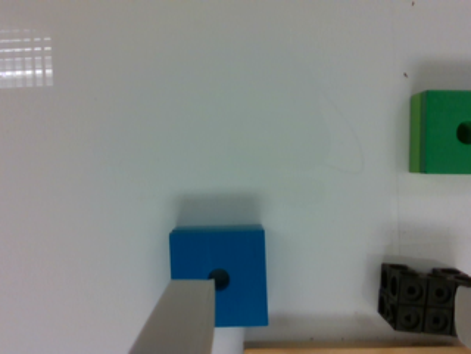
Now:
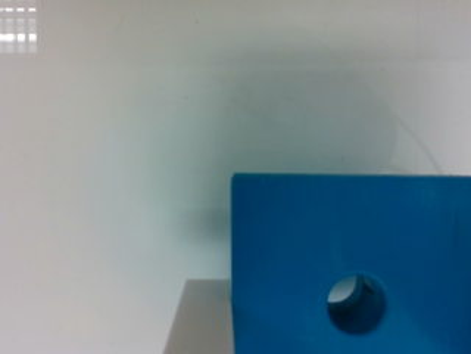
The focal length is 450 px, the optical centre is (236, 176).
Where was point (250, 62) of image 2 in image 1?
[181, 175]
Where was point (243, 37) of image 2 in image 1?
[177, 163]
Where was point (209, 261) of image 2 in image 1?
[165, 275]
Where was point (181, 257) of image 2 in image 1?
[151, 273]
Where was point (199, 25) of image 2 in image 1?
[155, 158]
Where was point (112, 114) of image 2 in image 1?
[114, 203]
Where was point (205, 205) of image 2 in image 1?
[161, 247]
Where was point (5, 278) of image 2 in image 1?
[63, 286]
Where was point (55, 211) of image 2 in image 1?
[87, 252]
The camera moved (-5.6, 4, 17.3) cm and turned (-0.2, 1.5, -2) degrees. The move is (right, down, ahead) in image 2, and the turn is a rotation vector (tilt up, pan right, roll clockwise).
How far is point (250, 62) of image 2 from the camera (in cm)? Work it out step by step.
Match in image 1: (181, 175)
Lens distortion: small
Corrected for the turn = (181, 175) rotated by (0.2, -1.5, 2) degrees = (169, 171)
Disparity in y = 171 - 62 = 109 px
Pixels from centre = 171 - 176 = -5 px
Depth = (focal length * move down - pixels from centre * move ahead) / disparity = (450 * 4 - (-5) * 17.3) / 109 = (1800 - (-86.5)) / 109 = 1886.5 / 109 = 17.3 cm
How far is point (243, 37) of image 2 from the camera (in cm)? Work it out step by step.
Match in image 1: (177, 163)
Lens distortion: small
Corrected for the turn = (177, 163) rotated by (0.2, -1.5, 2) degrees = (165, 159)
Disparity in y = 159 - 37 = 122 px
Pixels from centre = 159 - 176 = -17 px
Depth = (focal length * move down - pixels from centre * move ahead) / disparity = (450 * 4 - (-17) * 17.3) / 122 = (1800 - (-294.1)) / 122 = 2094.1 / 122 = 17.2 cm
